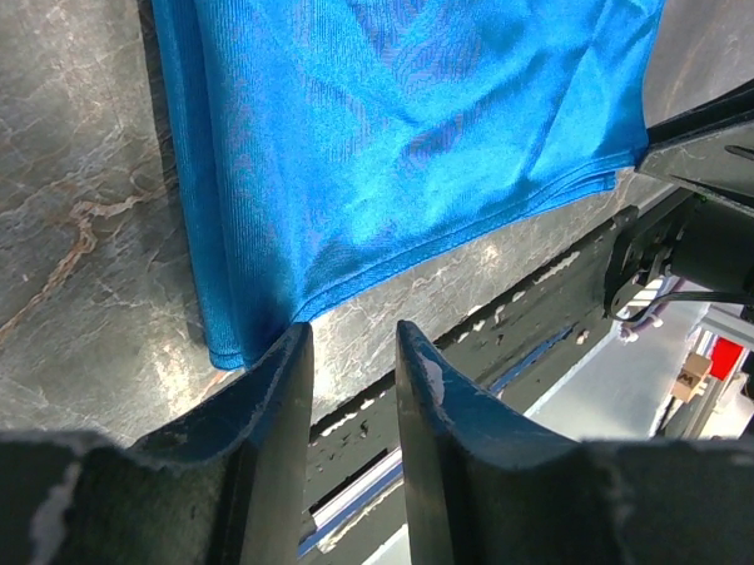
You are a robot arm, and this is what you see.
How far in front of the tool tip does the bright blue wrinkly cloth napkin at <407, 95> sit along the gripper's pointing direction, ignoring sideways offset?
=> 63 millimetres
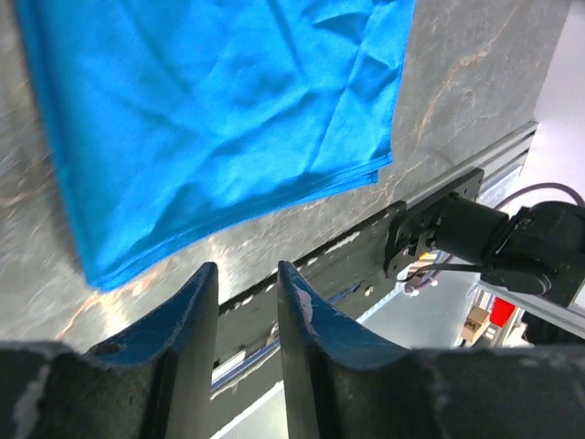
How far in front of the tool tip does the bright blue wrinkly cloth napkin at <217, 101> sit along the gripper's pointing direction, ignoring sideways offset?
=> 84 millimetres
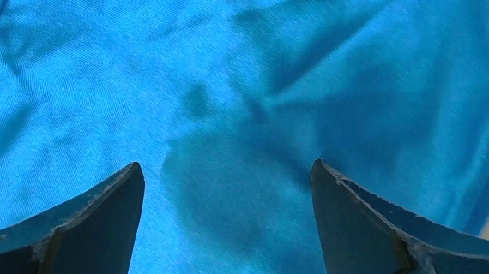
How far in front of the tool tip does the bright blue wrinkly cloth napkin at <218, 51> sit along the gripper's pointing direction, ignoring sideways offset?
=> 43 millimetres
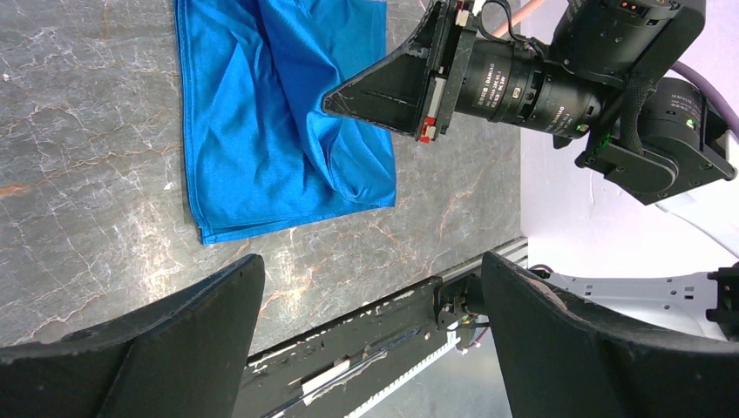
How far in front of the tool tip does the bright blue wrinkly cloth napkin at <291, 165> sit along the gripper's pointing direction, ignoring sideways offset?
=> 187 millimetres
